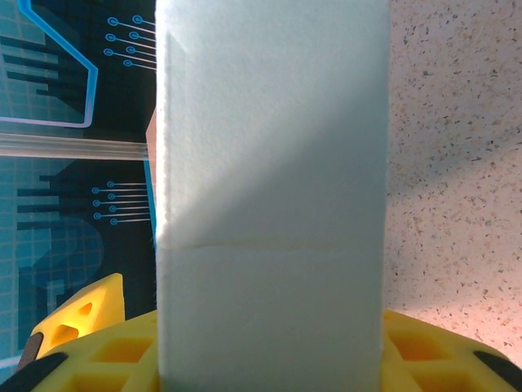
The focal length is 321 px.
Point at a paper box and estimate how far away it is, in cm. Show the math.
Location: (269, 163)
Edges: (157, 196), (386, 196)
Size in the image = 386 - 157 = 229 px
True size: about 4.1 cm
Distance from the camera = focal length * true size / size in the image = 321 * 4.1 / 229 = 5.7 cm
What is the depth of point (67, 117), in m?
0.77
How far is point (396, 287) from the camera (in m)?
0.24
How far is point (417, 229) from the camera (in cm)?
22.2
